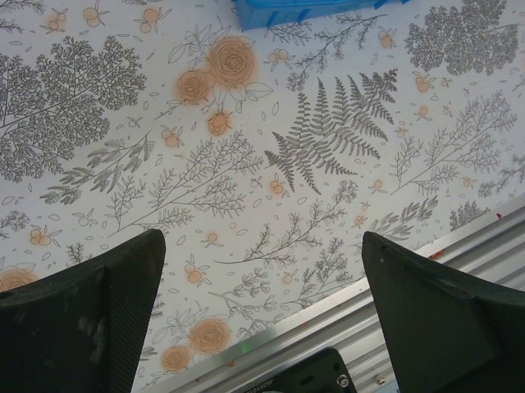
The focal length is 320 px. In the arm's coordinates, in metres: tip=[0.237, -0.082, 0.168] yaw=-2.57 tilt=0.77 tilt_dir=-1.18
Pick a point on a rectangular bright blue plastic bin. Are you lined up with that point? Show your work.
Rectangular bright blue plastic bin: at (256, 12)
Going straight down, the gripper lands at: (234, 197)
Gap right in the picture ~ 0.013 m
Gap up in the picture ~ 0.148 m
Picture right, in the arm's axes = (cos(yaw), sin(yaw)) = (cos(-2.57), sin(-2.57)) = (-0.841, -0.541)
Picture up, in the arm's axes = (-sin(yaw), cos(yaw)) = (0.541, -0.841)
Move = gap right * picture right + gap up * picture up = 0.013 * (-0.841, -0.541) + 0.148 * (0.541, -0.841) = (0.069, -0.132) m
Goal = tip + move = (0.237, -0.082) + (0.069, -0.132) = (0.306, -0.214) m
Distance to move = sqrt(0.069**2 + (-0.132)**2) = 0.149 m
Lined up (within 0.02 m)? 0.149 >= 0.02, so no
